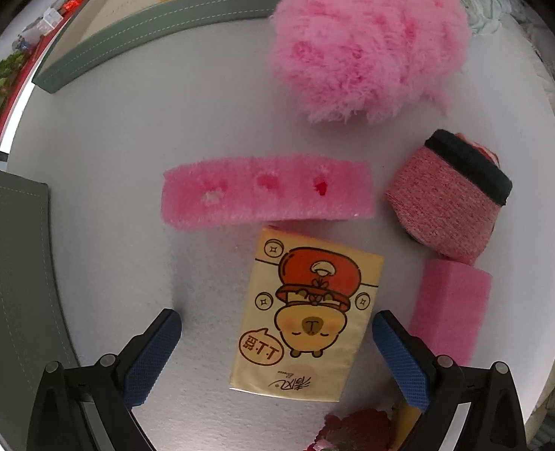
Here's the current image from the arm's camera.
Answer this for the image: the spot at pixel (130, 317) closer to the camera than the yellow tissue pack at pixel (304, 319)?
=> no
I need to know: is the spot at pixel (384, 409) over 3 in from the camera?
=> yes
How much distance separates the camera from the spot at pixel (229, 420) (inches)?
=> about 4 in
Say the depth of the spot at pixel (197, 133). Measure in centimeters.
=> about 11 cm
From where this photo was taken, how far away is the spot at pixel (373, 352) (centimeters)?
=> about 11 cm
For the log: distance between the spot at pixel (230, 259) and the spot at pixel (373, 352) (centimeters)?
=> about 9 cm
